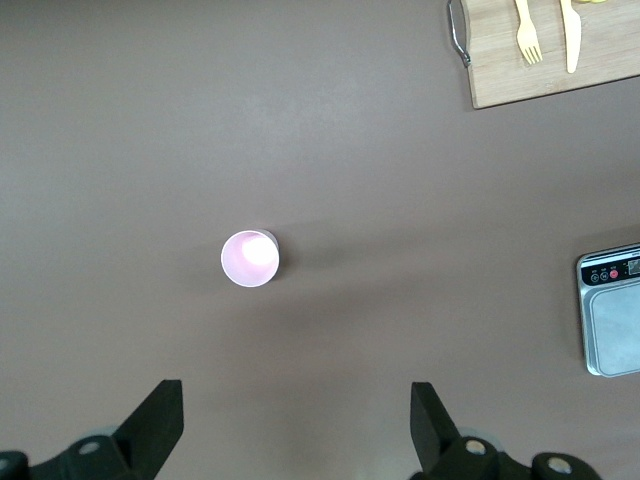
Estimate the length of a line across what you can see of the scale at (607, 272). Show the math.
Physical size ≈ 19.9 cm
Edge pixels: (608, 250), (608, 376)
Size in the image = 376 - 250 = 126 px
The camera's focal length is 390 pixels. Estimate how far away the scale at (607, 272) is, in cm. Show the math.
Depth = focal length * physical size / size in the image = 390 * 19.9 / 126 = 61.6 cm
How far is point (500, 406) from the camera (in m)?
0.643
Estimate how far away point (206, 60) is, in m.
0.545
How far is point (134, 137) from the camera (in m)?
0.562
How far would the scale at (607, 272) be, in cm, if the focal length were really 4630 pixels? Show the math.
Depth = focal length * physical size / size in the image = 4630 * 19.9 / 126 = 731.2 cm
